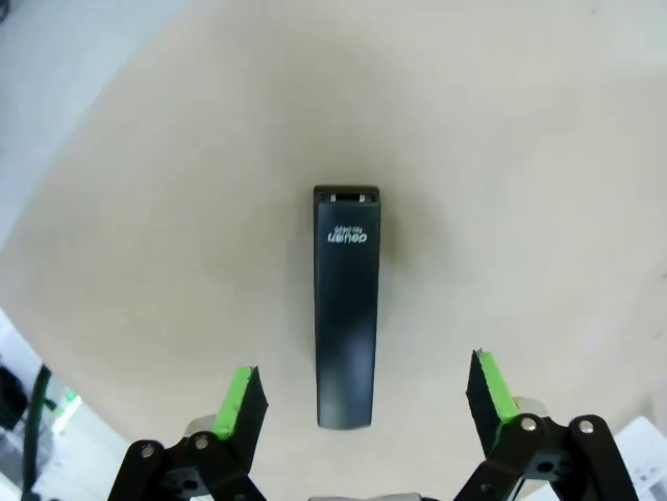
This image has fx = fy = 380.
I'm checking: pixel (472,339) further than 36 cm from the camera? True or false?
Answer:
false
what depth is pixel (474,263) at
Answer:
roughly 20.7 cm
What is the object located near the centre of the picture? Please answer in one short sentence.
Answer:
It is a black stapler.
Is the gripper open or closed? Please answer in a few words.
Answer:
The gripper is open.
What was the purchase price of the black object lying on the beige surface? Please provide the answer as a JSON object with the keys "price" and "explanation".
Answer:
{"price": null, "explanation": "The purchase price cannot be determined from the photo."}
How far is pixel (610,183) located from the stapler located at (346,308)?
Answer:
roughly 18.0 cm
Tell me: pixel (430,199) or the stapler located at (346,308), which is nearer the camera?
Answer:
the stapler located at (346,308)
